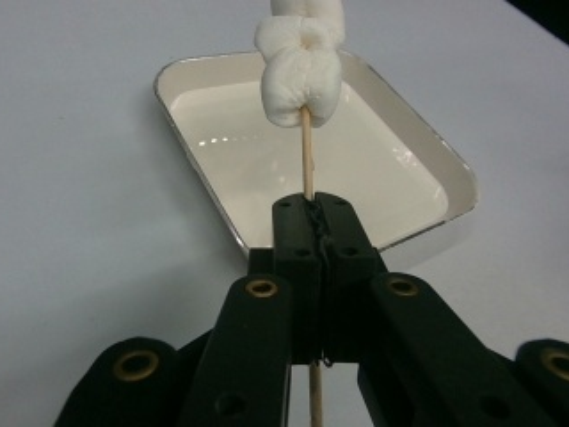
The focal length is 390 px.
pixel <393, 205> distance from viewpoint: 220 millimetres.
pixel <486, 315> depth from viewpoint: 193 millimetres.
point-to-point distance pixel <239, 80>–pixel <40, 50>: 120 millimetres.
